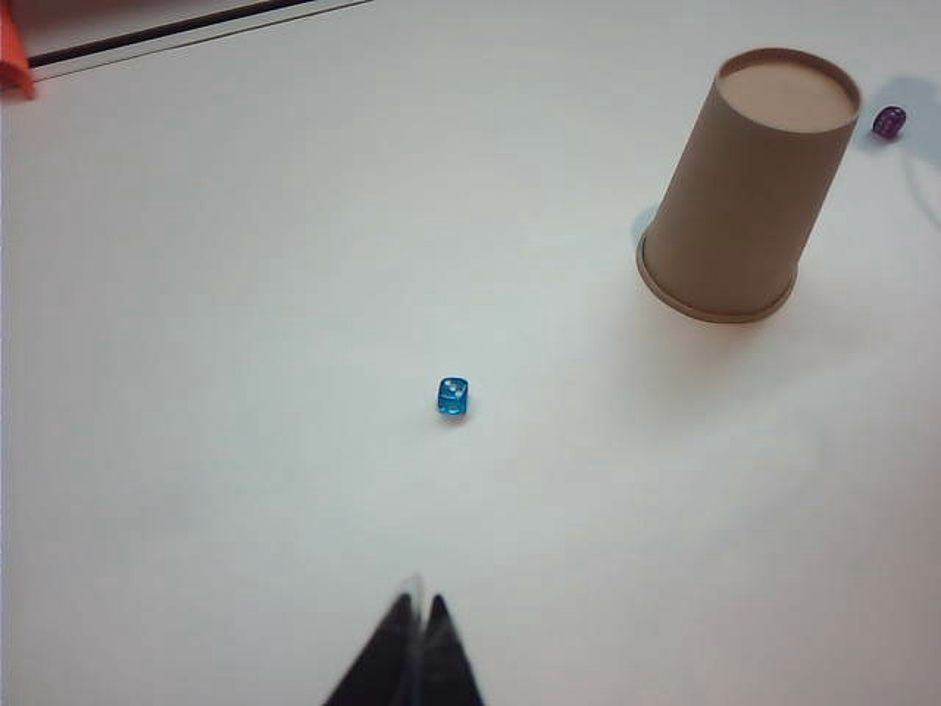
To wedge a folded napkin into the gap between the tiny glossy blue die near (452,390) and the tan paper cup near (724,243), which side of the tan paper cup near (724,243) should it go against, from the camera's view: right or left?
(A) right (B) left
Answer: B
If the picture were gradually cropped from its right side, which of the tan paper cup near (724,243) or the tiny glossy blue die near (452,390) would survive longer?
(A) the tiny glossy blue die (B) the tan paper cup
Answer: A
